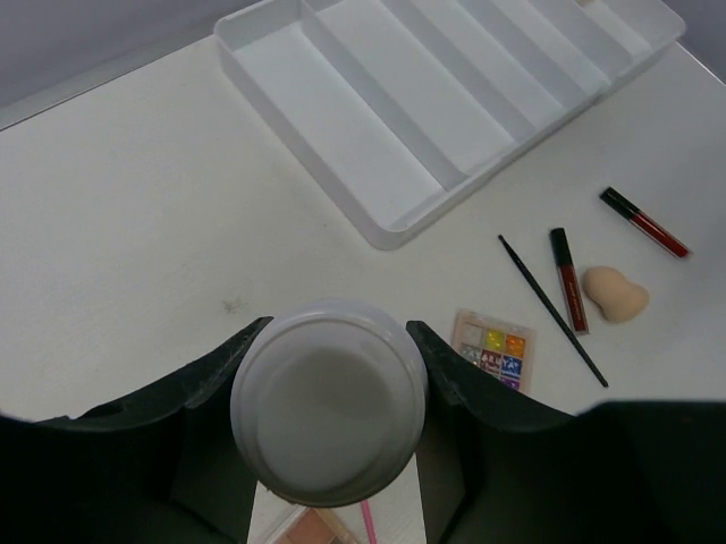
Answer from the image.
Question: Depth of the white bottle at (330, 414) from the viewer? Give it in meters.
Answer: 0.085

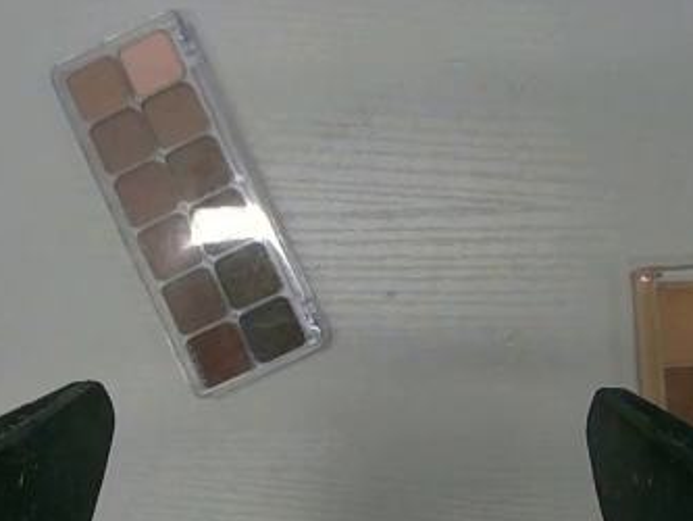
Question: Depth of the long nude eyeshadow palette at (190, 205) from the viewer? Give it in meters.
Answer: 0.292

